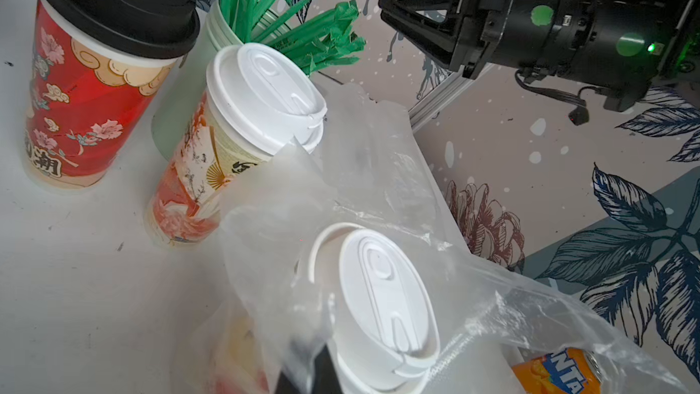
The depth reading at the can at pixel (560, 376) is 48.4 cm.
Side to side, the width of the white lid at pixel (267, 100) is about 8.4 cm.
